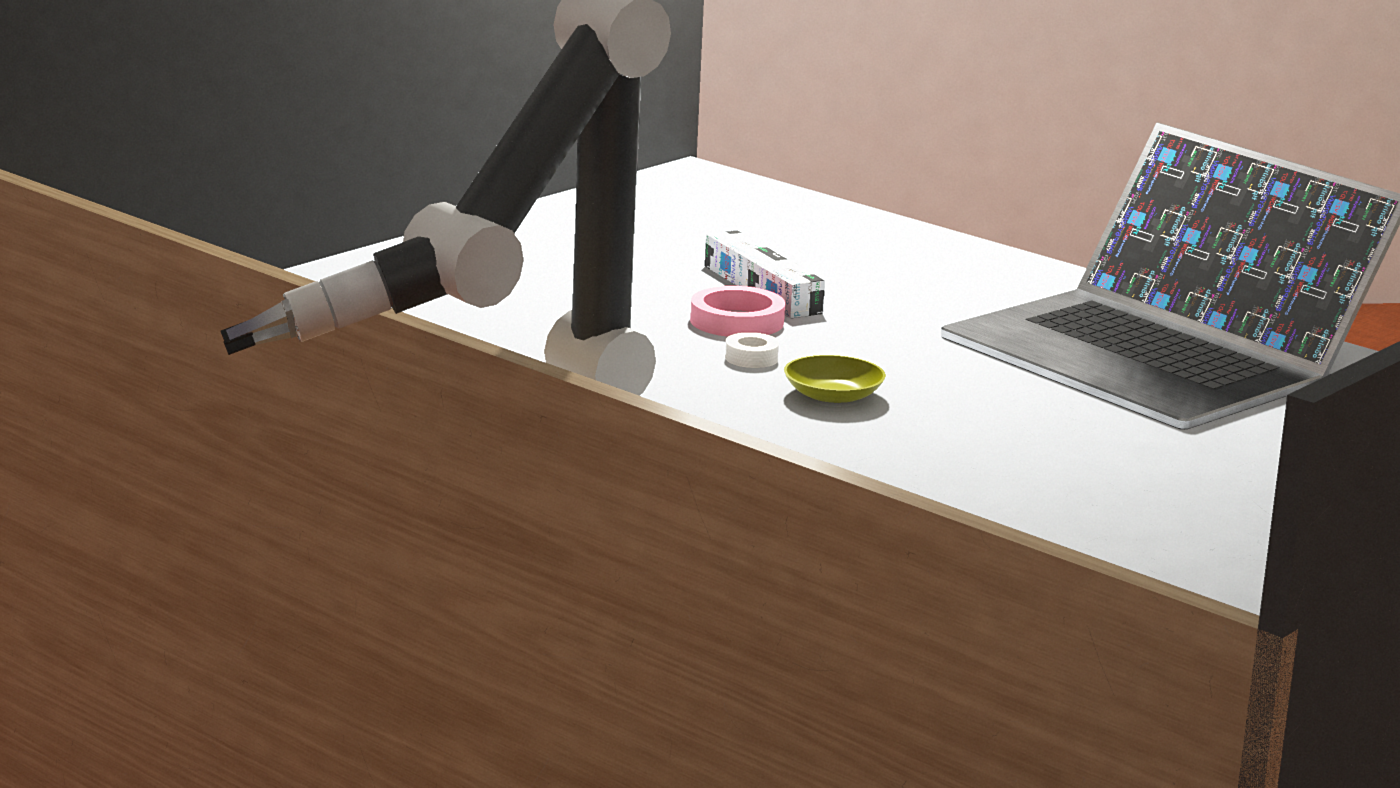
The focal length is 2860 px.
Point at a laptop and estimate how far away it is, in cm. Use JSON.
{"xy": [1205, 285], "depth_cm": 315.2}
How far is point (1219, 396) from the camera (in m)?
2.947
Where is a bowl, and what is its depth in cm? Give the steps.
Location: (834, 377)
Opposite edges: (787, 379), (884, 379)
Apparent size = 884 − 787 = 97 px
Physical size ≈ 10.0 cm
Distance = focal length × physical size ÷ apparent size = 2860 × 10.0 ÷ 97 = 294.8 cm
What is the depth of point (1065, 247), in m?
5.952
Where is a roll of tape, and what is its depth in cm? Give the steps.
Location: (740, 299)
Opposite edges: (690, 311), (784, 311)
Apparent size = 784 − 690 = 94 px
Physical size ≈ 10.2 cm
Distance = focal length × physical size ÷ apparent size = 2860 × 10.2 ÷ 94 = 310.3 cm
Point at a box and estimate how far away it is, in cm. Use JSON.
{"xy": [764, 271], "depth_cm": 318.8}
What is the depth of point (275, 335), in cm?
239.9
